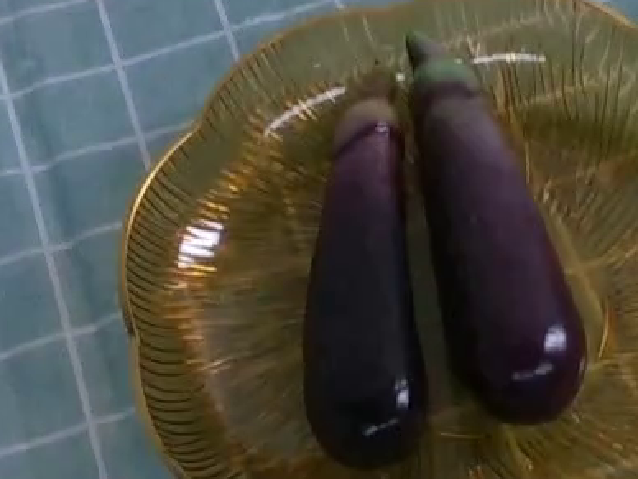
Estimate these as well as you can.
Where along the depth axis is the spot at (406, 292), counting from the camera? Tell me briefly. Depth: 51 centimeters.
How far does the spot at (421, 195) lie from the point of view of this shot? Tell me briefly. About 56 centimeters.
Find any eggplants and give the pixel. (494, 249)
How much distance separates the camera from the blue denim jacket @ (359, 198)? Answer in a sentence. I'd need a view that shows the blue denim jacket, and this one doesn't.
